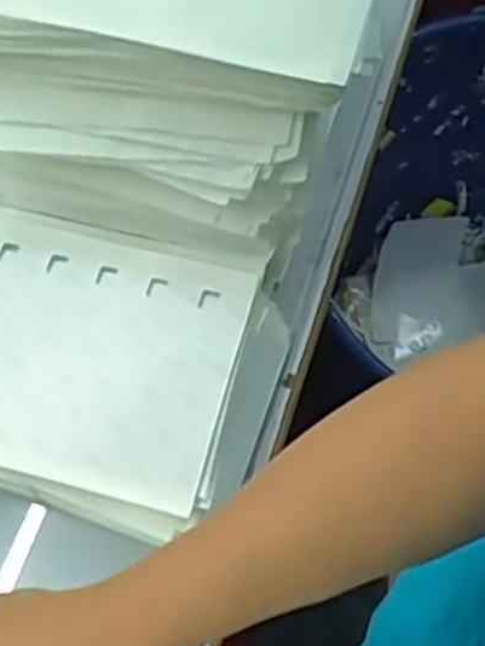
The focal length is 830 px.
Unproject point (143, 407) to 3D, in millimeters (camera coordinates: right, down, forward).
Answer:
(-64, 54, 535)

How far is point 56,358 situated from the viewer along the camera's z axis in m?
0.553

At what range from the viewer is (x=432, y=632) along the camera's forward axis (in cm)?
40.7

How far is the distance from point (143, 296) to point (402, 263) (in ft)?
2.677

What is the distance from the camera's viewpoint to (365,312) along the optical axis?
1.282 meters

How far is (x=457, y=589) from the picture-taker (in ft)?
1.354

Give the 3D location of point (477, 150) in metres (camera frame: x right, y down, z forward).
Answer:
(0.335, -0.247, 1.185)

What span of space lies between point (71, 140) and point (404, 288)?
867mm

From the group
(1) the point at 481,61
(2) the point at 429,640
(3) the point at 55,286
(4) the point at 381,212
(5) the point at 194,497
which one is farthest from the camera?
(4) the point at 381,212

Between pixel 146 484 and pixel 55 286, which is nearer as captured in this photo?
pixel 146 484

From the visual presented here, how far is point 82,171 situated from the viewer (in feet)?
1.916

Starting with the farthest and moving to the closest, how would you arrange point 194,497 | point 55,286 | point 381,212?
point 381,212 → point 55,286 → point 194,497

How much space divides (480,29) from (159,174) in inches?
24.57

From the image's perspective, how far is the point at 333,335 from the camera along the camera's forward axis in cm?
79.0

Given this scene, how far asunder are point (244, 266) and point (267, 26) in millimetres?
165

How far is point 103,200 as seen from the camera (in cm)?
58.7

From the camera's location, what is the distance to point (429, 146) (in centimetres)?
117.8

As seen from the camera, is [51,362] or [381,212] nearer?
[51,362]

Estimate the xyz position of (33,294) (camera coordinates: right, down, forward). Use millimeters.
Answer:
(-145, -20, 572)

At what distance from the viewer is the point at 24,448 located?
1.725ft

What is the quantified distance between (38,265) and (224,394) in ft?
0.544

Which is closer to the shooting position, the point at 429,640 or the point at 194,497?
the point at 429,640

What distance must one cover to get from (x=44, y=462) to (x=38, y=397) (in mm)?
45
